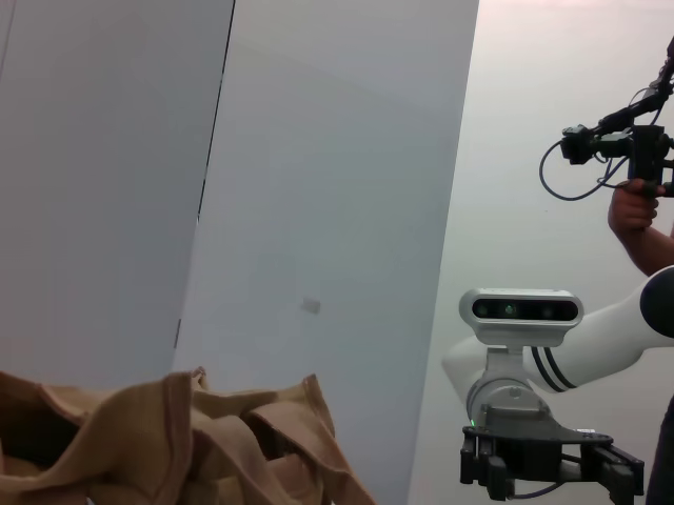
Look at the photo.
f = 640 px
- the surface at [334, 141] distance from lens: 34.0 inches
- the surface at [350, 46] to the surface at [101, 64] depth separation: 7.7 inches
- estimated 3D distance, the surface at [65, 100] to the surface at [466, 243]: 50.1 inches
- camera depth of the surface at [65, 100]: 25.0 inches
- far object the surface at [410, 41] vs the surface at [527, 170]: The surface at [527, 170]
